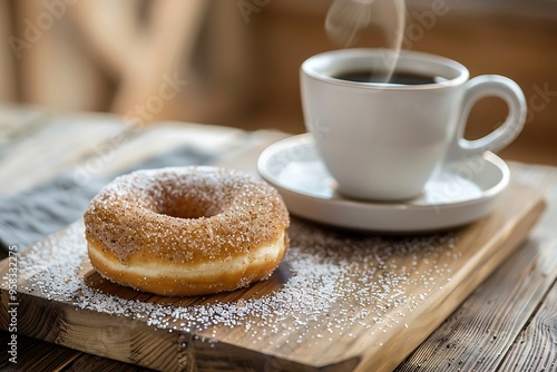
the mug handle at pixel x=501, y=130 depth from viewpoint (metres):
0.65
sensor-to-black coffee at pixel x=387, y=78 distance (metres):
0.65
true distance the black coffee at pixel x=387, y=78 to the mug handle at pixel x=501, y=130 (metres):
0.07
the donut at pixel x=186, y=231 range from camera (metres):
0.54
the white ceramic mug at pixel x=399, y=118 camera distance (metres):
0.61
lens-to-point at x=109, y=128 distance (metres):
0.81
the saucer at pixel x=409, y=216 z-depth (metres):
0.61
the point at x=254, y=260 depth (metres):
0.55
